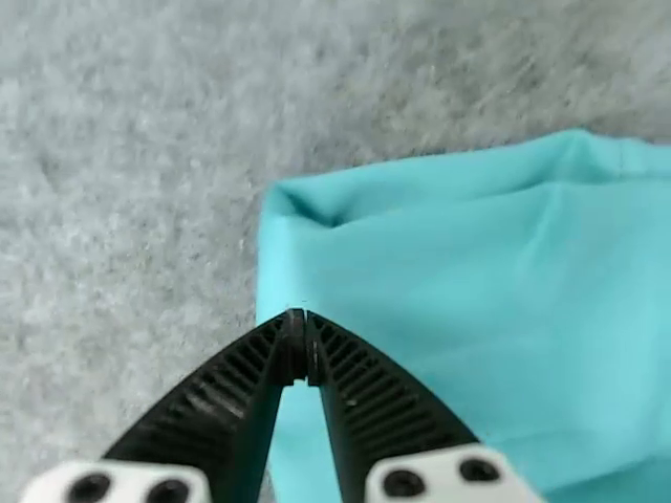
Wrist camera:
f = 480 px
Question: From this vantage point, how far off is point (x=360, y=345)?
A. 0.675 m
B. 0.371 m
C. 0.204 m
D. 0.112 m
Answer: D

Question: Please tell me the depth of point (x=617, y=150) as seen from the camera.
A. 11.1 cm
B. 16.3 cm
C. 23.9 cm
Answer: B

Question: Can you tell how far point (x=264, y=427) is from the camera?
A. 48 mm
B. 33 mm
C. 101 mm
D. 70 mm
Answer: C

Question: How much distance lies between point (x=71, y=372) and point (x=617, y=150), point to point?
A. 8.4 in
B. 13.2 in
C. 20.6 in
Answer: A

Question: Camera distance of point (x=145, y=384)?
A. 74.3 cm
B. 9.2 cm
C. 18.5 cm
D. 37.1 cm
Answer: C

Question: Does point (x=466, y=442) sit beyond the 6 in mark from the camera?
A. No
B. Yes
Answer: A

